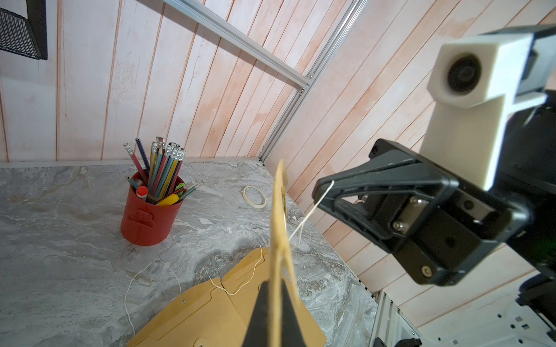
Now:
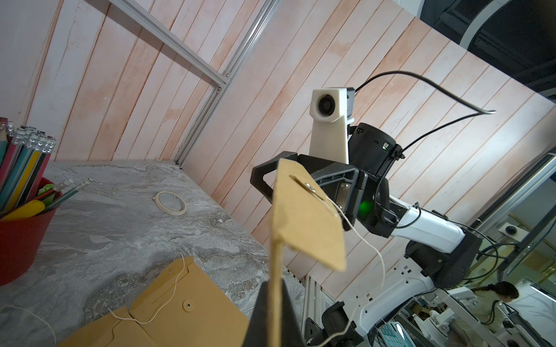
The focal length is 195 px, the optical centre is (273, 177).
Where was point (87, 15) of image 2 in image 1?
[206, 49]
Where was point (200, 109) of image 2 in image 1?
[284, 111]
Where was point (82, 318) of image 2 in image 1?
[193, 279]
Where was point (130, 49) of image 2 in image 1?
[232, 68]
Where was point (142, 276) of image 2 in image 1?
[231, 256]
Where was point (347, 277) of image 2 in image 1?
[436, 307]
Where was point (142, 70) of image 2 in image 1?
[239, 84]
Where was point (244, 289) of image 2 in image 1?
[311, 287]
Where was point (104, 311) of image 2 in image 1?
[206, 277]
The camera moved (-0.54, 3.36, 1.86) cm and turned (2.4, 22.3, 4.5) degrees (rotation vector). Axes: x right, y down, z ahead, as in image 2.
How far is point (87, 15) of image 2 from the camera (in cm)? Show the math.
Match in image 1: (206, 49)
Lens distortion: small, but non-square pixels can throw off triangulation
Depth ≈ 37.8 cm
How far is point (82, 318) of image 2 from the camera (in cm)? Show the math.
Match in image 1: (193, 279)
Lens distortion: small, but non-square pixels can throw off triangulation
Depth ≈ 28.1 cm
